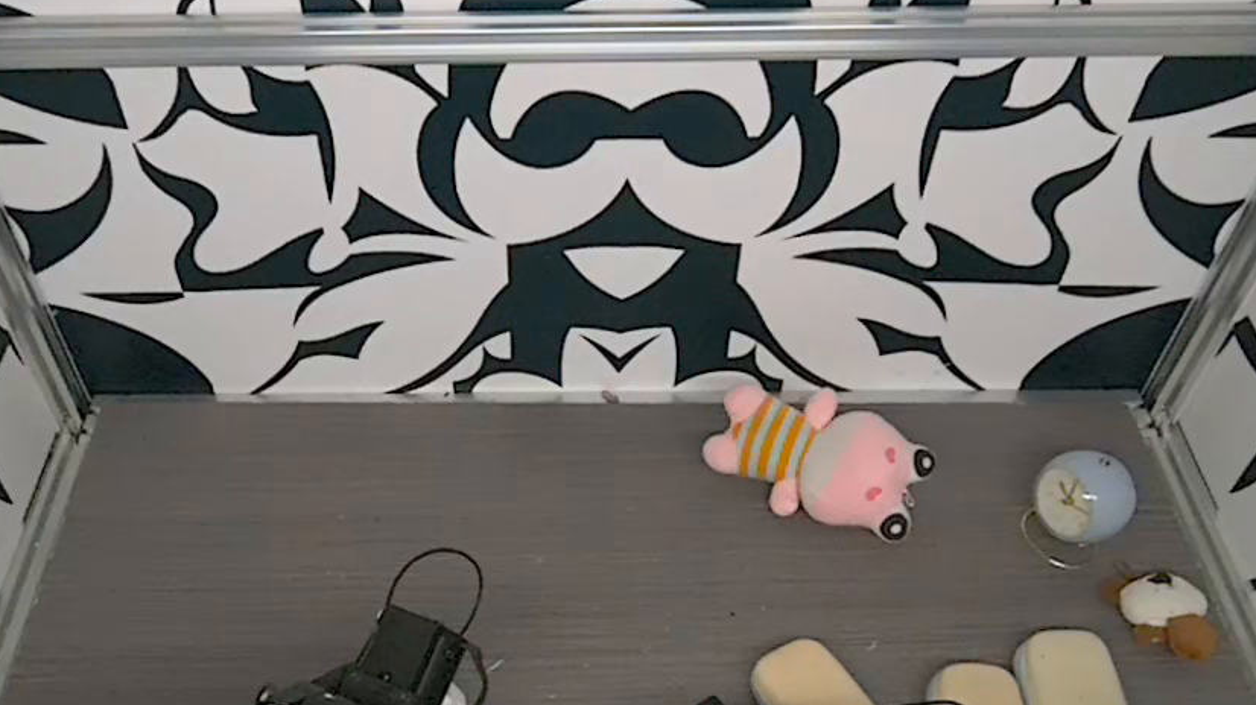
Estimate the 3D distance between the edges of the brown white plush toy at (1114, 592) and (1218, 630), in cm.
9.1
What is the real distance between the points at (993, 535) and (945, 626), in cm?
13.4
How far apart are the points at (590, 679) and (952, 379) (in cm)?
55.2
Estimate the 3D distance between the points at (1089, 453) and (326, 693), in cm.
75.4
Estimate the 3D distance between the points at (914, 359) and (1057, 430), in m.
0.168
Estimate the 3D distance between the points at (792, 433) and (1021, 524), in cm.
24.2
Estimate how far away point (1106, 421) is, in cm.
123.7
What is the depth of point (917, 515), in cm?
111.0
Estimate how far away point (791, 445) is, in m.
1.105
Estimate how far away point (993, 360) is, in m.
1.244
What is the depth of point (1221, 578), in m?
1.141
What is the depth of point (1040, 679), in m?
0.978
